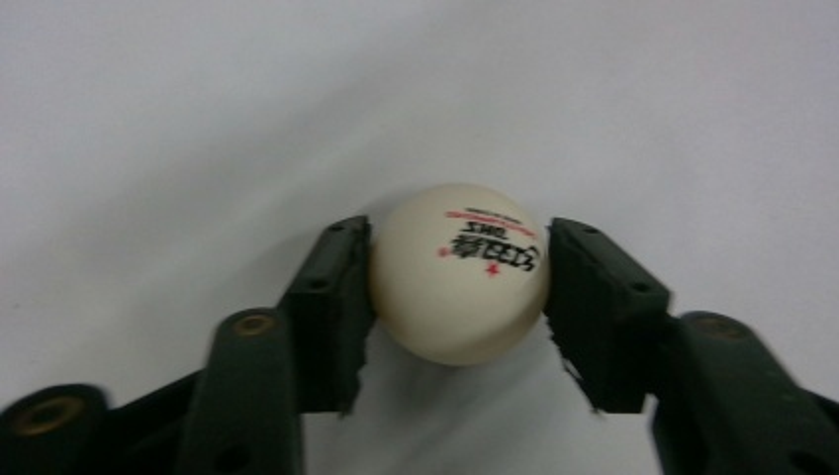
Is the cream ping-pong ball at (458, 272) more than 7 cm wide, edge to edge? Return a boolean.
false
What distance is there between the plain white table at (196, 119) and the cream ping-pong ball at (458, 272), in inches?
3.6 in
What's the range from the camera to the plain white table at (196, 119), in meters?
0.119 m
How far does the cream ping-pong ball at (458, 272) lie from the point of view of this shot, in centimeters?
7.3 cm
